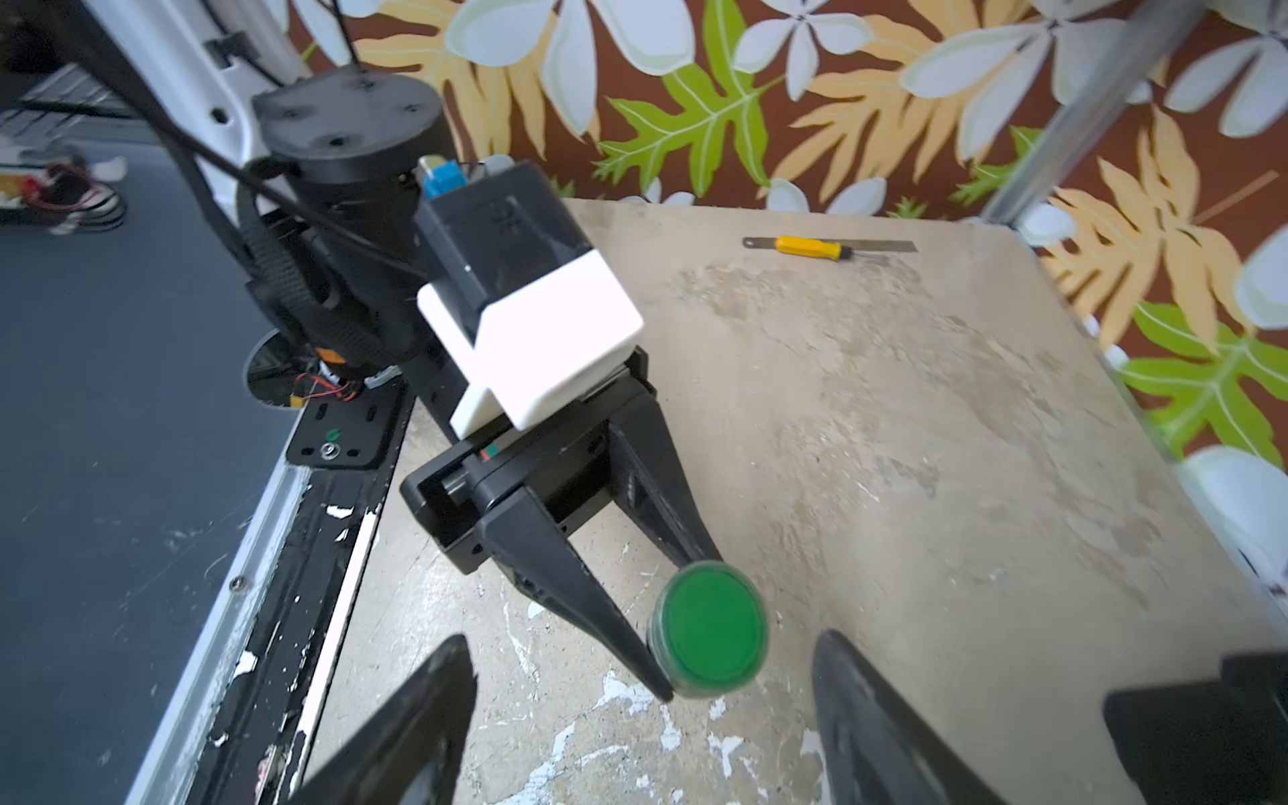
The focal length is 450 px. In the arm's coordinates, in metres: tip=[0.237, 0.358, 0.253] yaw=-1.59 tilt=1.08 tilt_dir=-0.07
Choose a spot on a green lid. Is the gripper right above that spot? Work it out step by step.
Green lid: pixel (713, 613)
Going straight down, the gripper lands at: (605, 717)
Error right in the picture ≈ 0.024 m
Error up in the picture ≈ 0.015 m
Picture right, in the arm's axes = (cos(yaw), sin(yaw)) = (cos(-1.59), sin(-1.59)) = (-0.019, -1.000)
Picture up, in the arm's axes = (-sin(yaw), cos(yaw)) = (1.000, -0.019)
Move = error right × picture right + error up × picture up = 0.024 × (-0.019, -1.000) + 0.015 × (1.000, -0.019) = (0.015, -0.024) m
New position = tip + move = (0.237, 0.358) + (0.015, -0.024) = (0.252, 0.334) m
Distance to move = √(0.015² + (-0.024)²) = 0.028 m
Lined up (within 0.02 m)? 0.028 ≥ 0.02, so no
